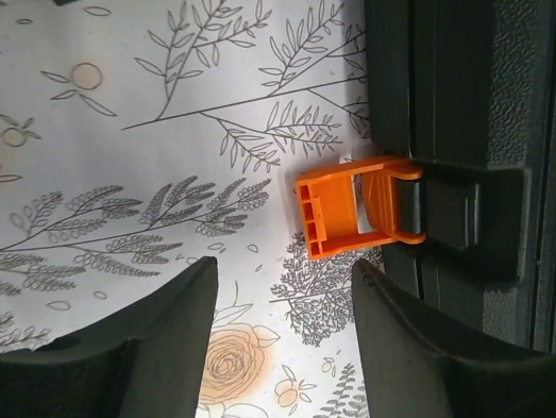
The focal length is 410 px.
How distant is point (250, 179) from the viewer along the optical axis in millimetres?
160

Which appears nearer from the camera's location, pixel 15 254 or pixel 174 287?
pixel 174 287

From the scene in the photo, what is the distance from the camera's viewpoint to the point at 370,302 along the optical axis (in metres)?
0.114

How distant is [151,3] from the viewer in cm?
12.9

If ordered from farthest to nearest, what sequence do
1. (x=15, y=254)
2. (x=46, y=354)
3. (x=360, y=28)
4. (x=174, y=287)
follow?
(x=360, y=28), (x=15, y=254), (x=174, y=287), (x=46, y=354)

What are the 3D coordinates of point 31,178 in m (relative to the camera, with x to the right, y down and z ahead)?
(-0.076, -0.009, 0.128)

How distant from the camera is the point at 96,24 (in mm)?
124

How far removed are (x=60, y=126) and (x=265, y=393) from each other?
5.71 inches

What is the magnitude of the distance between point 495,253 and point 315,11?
0.108 meters

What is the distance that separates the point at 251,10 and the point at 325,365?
6.49 inches

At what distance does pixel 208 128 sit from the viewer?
0.484 feet

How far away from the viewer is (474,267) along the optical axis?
148 millimetres

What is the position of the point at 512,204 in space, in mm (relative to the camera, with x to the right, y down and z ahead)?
(76, -1, 130)

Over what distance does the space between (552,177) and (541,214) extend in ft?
0.042

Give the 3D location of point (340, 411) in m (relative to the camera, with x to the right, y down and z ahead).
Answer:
(0.035, 0.111, 0.223)

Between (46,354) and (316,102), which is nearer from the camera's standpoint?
(46,354)

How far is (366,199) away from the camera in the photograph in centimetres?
17.8

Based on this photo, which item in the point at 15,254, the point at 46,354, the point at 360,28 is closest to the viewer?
the point at 46,354

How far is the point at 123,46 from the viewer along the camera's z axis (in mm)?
129

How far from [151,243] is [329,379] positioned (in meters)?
0.121

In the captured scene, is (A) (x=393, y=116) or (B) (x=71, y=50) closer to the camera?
(B) (x=71, y=50)

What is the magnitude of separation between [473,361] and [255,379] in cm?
15.0

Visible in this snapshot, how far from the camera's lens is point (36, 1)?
0.383ft
